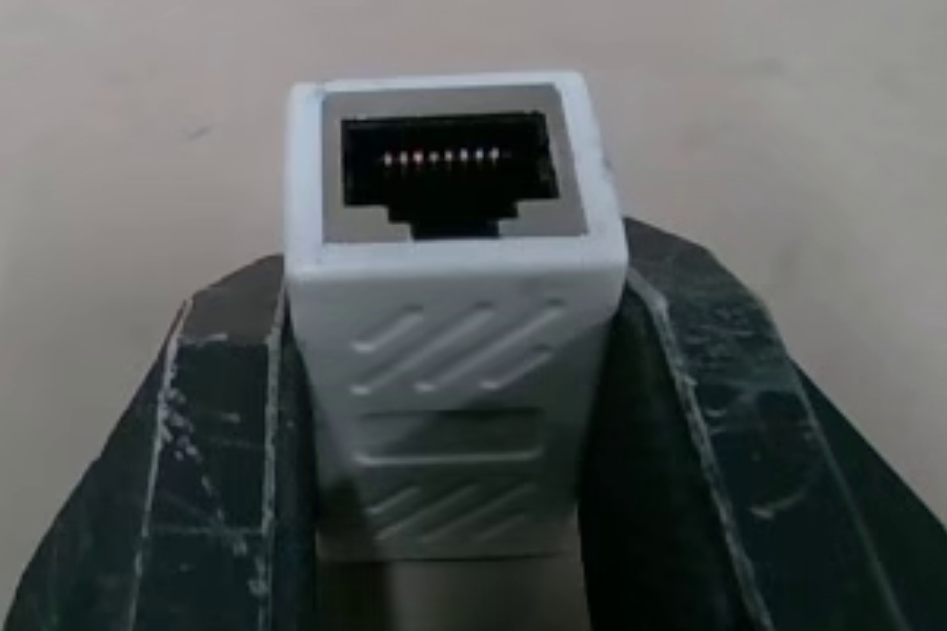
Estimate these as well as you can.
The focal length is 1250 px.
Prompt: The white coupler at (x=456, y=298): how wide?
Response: about 0.8 in

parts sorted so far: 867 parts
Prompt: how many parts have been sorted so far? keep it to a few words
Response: 867 parts

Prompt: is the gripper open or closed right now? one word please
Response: open

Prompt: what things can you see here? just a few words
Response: white ethernet coupler, dark gripper fingers, plain pale surface

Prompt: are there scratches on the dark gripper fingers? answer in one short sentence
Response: yes, the dark fingers have visible scratches.

